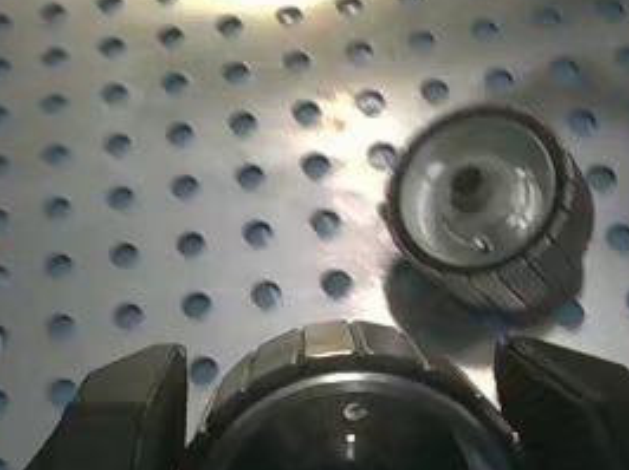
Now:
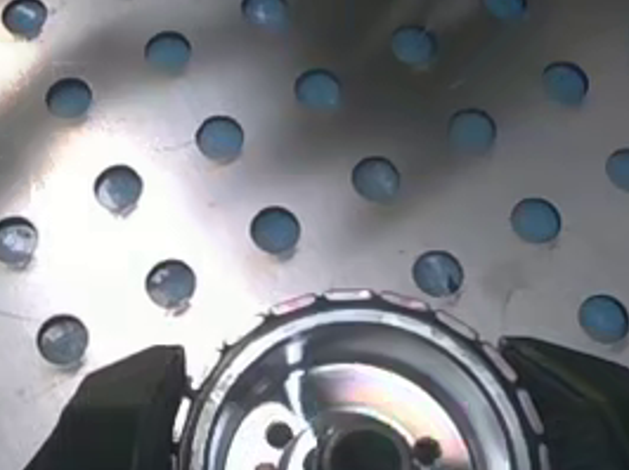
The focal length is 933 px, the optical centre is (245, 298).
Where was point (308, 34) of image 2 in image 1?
out of view
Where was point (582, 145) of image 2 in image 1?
out of view
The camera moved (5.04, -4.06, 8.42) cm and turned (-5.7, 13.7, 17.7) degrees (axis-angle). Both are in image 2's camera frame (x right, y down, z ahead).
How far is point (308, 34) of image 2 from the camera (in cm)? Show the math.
Same point in image 1: out of view, so can't triangulate
Depth ≈ 12.5 cm
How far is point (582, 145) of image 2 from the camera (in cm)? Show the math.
Same point in image 1: out of view, so can't triangulate
Depth ≈ 11.8 cm
